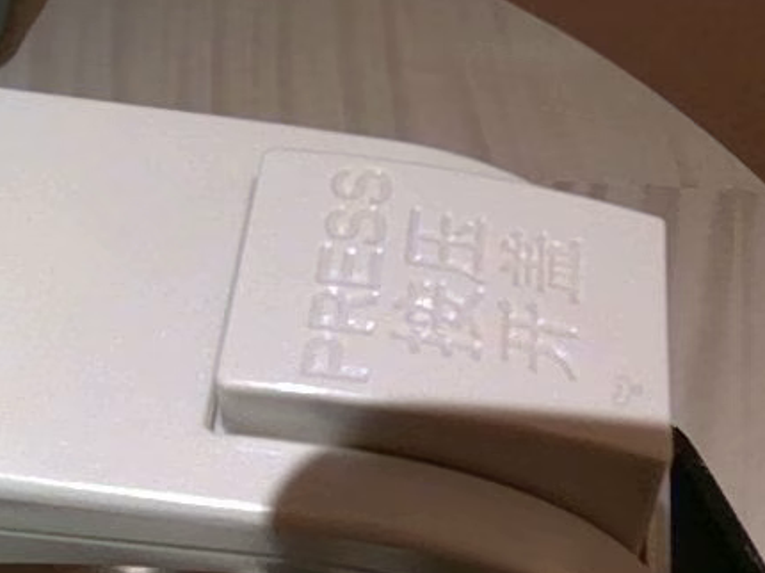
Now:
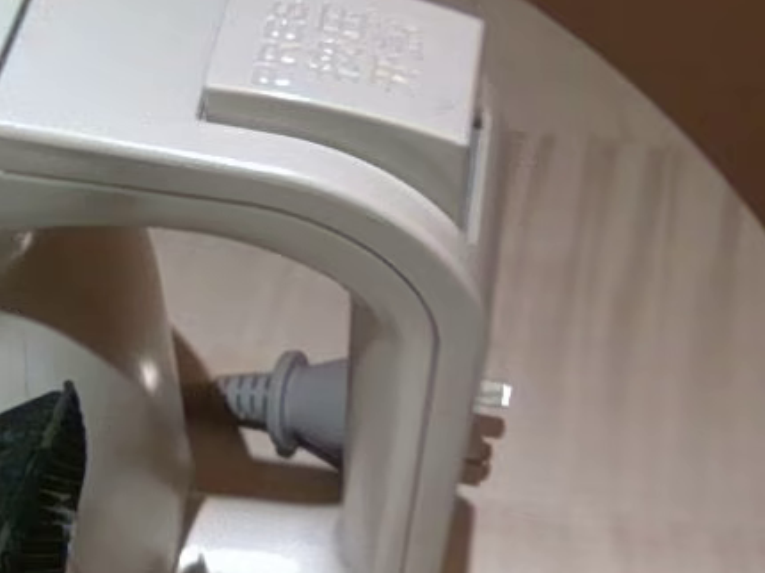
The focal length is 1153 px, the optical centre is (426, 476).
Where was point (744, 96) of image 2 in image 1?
out of view
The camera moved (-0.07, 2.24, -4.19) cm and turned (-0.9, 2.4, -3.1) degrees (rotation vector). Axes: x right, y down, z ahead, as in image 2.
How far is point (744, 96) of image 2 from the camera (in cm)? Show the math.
Same point in image 1: out of view, so can't triangulate
Depth ≈ 50.2 cm
